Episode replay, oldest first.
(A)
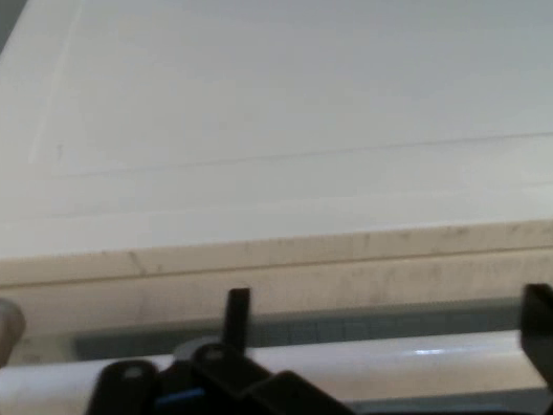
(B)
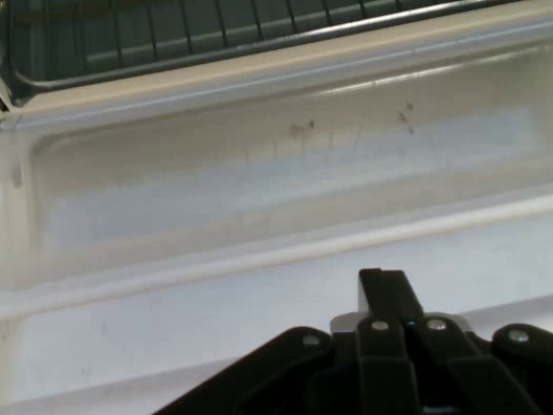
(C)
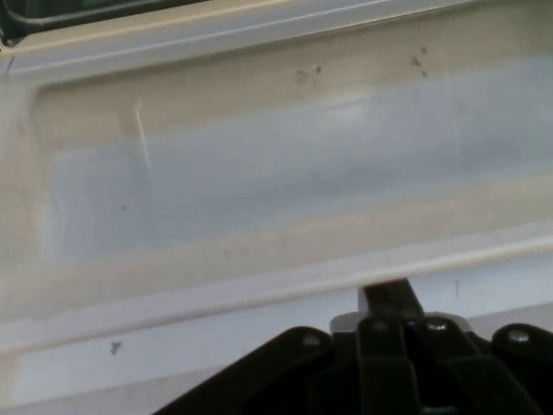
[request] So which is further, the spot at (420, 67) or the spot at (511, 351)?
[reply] the spot at (420, 67)
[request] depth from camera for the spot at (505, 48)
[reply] 0.424m
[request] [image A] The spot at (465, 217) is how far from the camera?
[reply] 0.279m
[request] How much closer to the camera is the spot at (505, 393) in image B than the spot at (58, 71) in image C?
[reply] 0.287m
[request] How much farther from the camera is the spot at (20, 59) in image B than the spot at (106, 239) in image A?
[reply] 0.133m
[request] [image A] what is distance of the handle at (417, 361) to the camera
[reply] 0.250m
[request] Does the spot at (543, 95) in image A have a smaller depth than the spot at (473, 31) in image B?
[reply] yes
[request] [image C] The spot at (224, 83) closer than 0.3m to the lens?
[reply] no
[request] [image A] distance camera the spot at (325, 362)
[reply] 0.250m
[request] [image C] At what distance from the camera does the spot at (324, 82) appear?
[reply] 0.426m
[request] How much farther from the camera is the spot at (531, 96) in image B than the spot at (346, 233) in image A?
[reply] 0.161m
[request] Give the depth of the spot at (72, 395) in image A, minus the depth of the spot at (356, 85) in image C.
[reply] -0.177m
